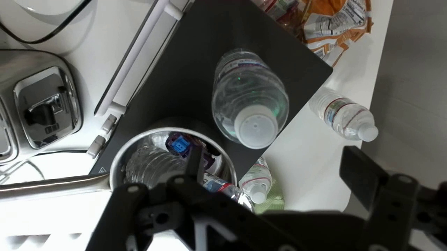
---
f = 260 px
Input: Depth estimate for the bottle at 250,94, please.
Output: about 7.2 in
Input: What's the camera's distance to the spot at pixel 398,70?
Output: about 41.5 in
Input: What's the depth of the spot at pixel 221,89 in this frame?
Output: about 7.8 in
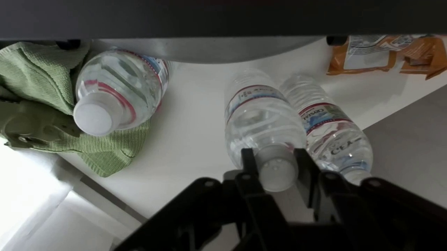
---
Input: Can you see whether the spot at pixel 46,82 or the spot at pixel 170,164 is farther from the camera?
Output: the spot at pixel 170,164
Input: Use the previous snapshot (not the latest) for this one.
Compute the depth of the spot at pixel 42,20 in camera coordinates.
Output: about 19.1 in
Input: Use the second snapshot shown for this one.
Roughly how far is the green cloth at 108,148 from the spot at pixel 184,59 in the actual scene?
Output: about 8.3 in
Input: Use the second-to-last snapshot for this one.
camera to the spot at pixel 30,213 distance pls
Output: about 26.4 in
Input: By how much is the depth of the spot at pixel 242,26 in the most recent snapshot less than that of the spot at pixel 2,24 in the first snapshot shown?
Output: 14.3 in
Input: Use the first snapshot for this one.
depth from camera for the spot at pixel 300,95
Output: about 14.0 in
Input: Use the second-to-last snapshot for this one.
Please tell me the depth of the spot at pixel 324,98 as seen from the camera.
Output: about 19.7 in
